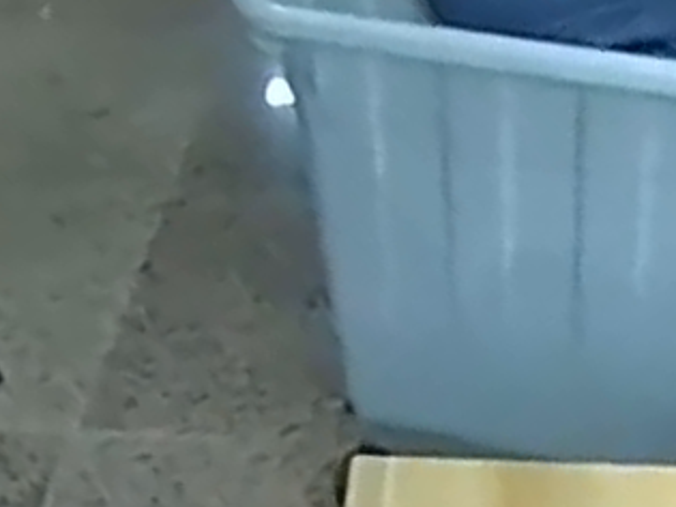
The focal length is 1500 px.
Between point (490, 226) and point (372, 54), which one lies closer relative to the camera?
point (372, 54)

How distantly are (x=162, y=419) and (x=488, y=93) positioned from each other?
85.7 centimetres

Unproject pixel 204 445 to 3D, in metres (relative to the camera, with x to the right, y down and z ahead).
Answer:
(-0.181, 0.261, 2.045)

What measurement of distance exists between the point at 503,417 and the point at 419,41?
56.3 cm

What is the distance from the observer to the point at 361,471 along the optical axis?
1.018 meters

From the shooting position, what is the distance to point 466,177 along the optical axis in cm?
153.7

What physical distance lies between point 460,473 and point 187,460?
1.042 meters

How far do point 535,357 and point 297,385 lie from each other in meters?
0.492

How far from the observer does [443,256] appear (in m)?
1.642

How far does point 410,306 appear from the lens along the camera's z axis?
1.709 m

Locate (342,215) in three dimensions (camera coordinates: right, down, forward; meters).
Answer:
(0.005, -0.040, 1.623)

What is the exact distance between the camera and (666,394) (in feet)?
5.475

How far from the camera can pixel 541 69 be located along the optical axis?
138.2 centimetres

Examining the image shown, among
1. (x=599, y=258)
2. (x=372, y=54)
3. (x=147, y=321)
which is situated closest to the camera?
(x=372, y=54)

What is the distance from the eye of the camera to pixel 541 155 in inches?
58.07

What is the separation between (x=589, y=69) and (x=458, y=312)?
41.6cm

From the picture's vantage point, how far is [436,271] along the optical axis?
1663mm

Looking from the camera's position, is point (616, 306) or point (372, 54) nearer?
point (372, 54)

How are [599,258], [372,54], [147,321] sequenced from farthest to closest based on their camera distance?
[147,321] > [599,258] > [372,54]

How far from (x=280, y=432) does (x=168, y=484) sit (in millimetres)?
176

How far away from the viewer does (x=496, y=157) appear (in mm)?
1499

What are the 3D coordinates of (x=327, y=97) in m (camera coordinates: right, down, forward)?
(-0.010, -0.153, 1.491)
